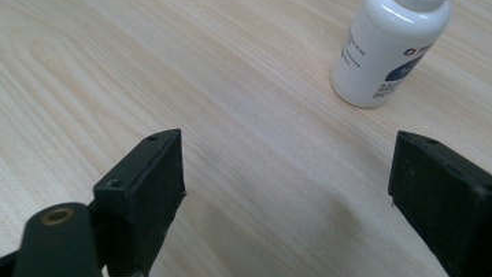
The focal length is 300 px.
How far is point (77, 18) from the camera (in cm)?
15.8
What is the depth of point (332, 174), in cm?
12.7
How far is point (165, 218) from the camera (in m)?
0.08
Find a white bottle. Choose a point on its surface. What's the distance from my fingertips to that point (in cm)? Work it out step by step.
Where the fingertips would meet: pixel (280, 142), depth ~ 11.2 cm
White bottle: pixel (402, 18), depth ~ 9.9 cm
Forward = object depth - fingertip depth = 9.9 - 11.2 = -1.3 cm
Right of the fingertips ~ 4.0 cm
Down from the fingertips ~ -4.2 cm
Total distance = sqrt(forward**2 + right**2 + down**2) = sqrt((-1.3)**2 + 4.0**2 + (-4.2)**2) = 5.9 cm
